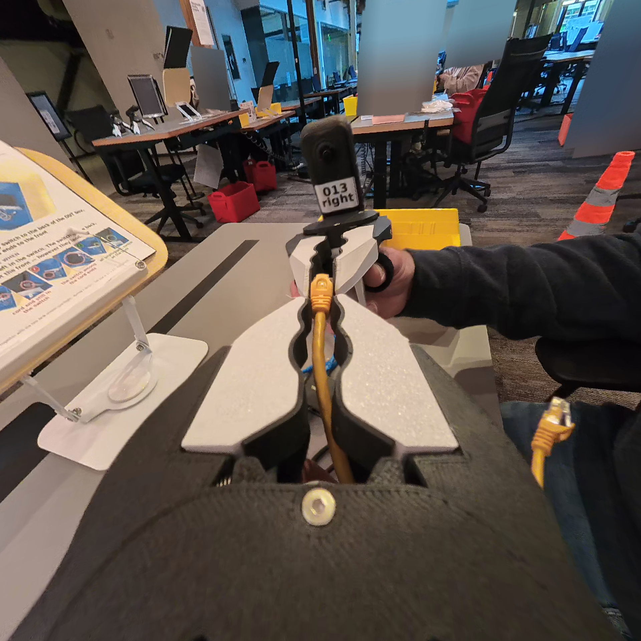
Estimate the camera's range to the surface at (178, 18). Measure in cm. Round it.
The surface at (178, 18) sits about 499 cm away.
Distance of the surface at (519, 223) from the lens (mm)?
2071 mm or so.
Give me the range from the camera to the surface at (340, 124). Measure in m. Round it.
Roughly 0.22 m from the viewpoint.
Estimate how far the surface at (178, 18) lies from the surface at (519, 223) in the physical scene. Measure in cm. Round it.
That's roughly 704 cm.
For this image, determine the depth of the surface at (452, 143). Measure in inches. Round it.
The camera is 82 in from the surface at (452, 143).
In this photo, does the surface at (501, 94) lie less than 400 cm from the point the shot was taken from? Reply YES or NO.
YES
